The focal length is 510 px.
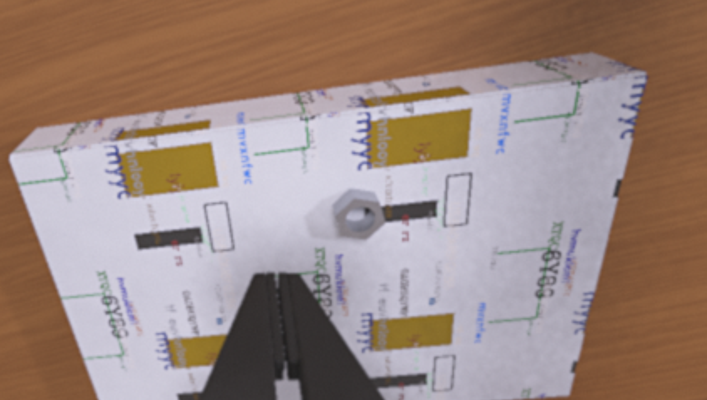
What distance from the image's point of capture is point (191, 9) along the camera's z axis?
0.180 meters

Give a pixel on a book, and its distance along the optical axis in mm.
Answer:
(262, 198), 189 mm

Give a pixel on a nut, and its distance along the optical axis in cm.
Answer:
(364,223), 19.8 cm

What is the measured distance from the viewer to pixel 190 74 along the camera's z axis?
191 mm

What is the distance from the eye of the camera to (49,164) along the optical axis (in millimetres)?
164

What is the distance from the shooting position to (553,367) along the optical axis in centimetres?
25.7

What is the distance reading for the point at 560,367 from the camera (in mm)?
258

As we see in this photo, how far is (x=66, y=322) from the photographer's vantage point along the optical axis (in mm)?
231
